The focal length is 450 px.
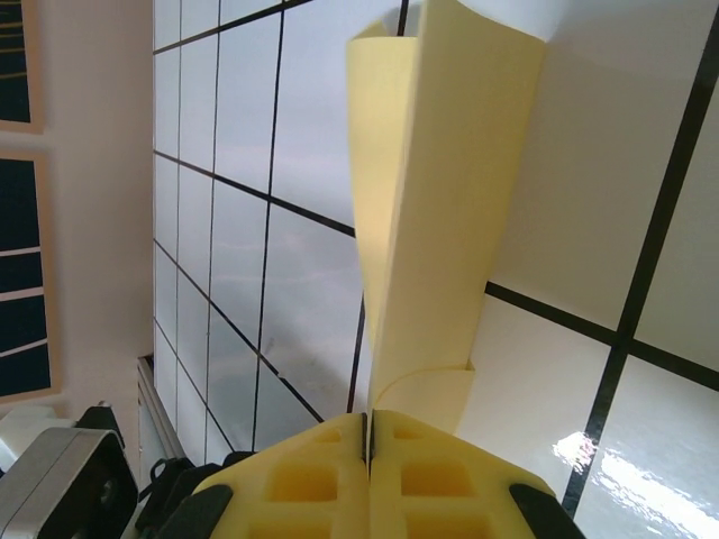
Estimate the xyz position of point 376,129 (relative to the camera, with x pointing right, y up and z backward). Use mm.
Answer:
(7, 56, -170)

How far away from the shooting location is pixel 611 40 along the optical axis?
10.3cm

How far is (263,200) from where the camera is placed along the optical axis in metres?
0.264

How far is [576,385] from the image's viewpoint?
11.5 centimetres

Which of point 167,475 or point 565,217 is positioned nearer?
point 565,217

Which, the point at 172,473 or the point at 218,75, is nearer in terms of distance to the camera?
the point at 172,473

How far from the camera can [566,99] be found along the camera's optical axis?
11.2 centimetres

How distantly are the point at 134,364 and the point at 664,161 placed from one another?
707mm

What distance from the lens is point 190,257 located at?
0.401 m

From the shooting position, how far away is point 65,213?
0.548m

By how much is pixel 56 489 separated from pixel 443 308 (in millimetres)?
128

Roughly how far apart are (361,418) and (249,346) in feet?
0.743

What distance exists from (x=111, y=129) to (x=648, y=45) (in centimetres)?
59.7

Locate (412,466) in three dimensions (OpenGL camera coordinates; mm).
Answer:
(8, -30, -69)

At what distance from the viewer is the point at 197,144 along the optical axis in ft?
1.190

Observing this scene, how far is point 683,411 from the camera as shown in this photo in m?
0.096

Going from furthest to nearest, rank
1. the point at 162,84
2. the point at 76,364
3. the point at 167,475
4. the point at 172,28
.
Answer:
the point at 76,364, the point at 162,84, the point at 172,28, the point at 167,475
